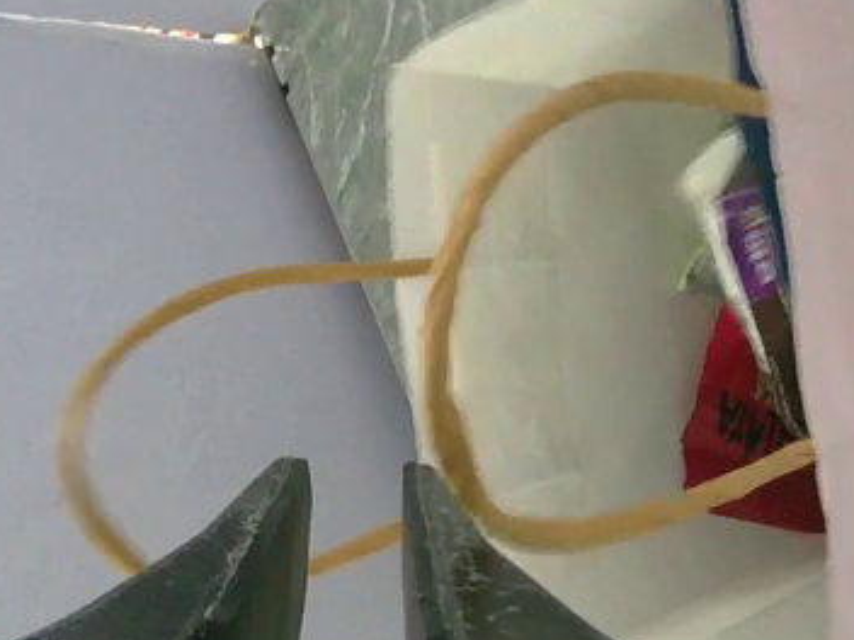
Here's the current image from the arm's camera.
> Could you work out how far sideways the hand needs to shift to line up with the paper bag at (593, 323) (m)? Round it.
right 0.05
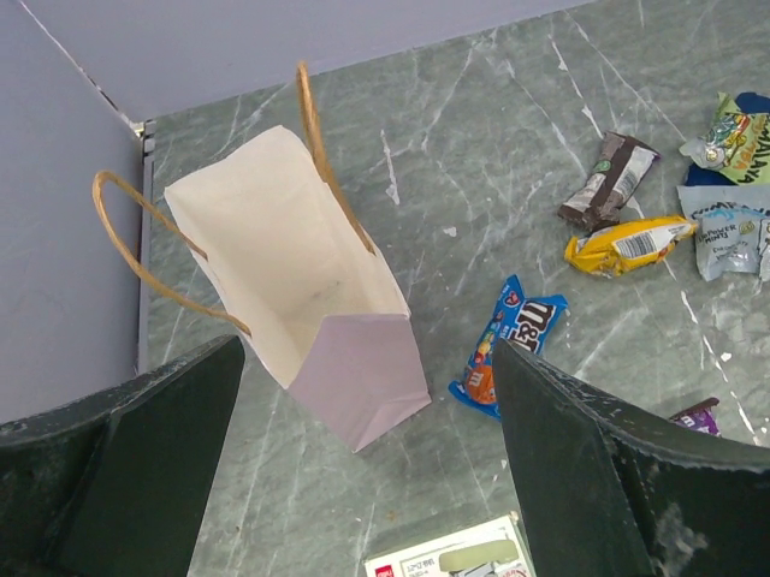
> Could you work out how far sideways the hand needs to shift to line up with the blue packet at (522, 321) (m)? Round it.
right 0.11
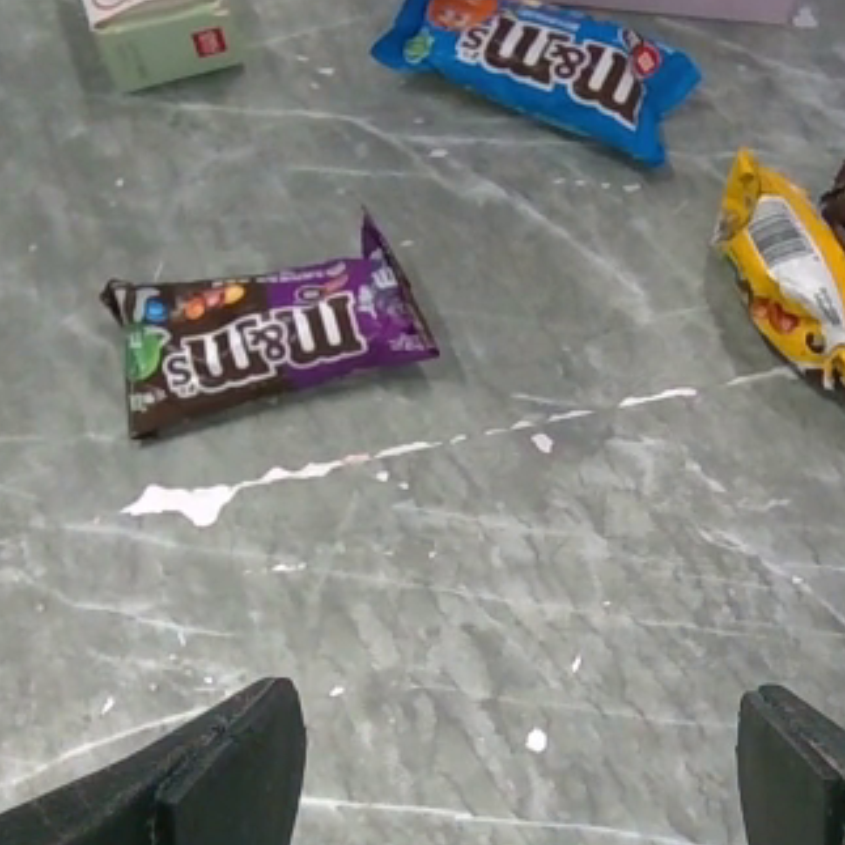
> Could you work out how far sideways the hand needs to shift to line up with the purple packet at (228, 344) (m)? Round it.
left 0.12
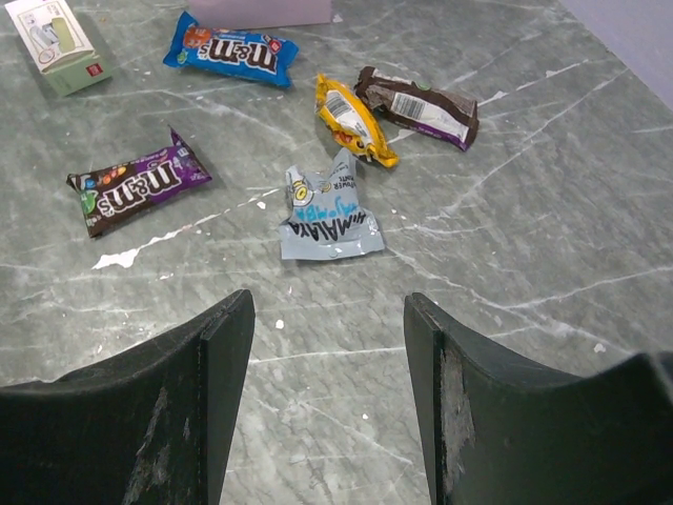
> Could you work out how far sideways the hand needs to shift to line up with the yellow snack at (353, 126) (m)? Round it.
right 0.01
